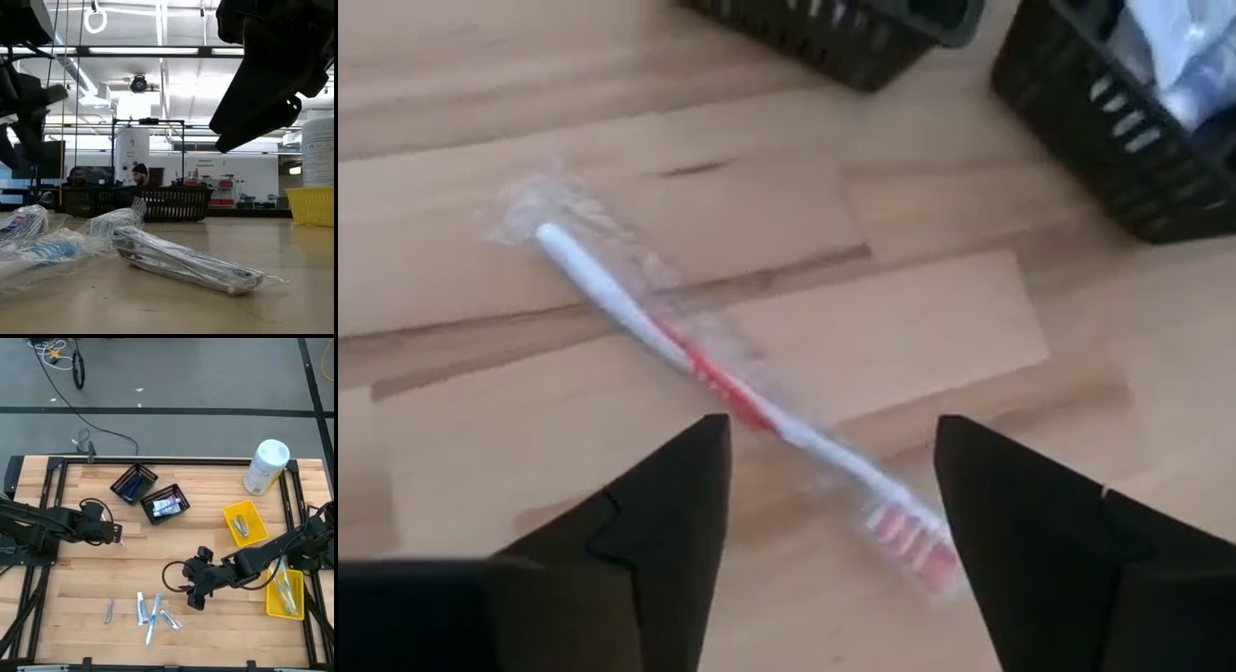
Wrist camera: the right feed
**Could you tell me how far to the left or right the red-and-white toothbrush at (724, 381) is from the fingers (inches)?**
1.1 to the left

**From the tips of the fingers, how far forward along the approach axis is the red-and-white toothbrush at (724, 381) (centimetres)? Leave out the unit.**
7.3

